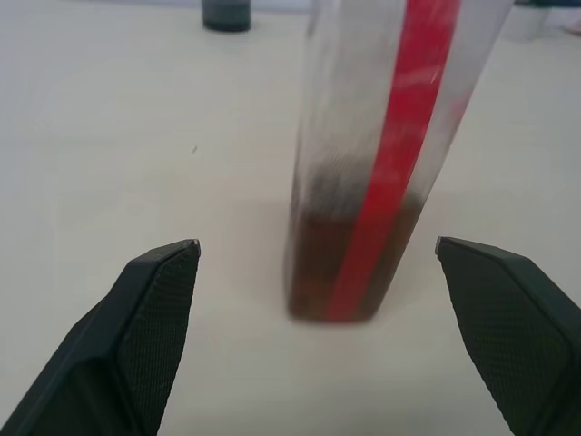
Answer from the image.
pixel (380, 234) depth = 5.0 inches
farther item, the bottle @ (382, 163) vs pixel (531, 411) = the bottle @ (382, 163)
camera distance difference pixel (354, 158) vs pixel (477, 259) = 1.0 inches
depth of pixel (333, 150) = 4.3 inches
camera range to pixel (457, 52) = 3.6 inches
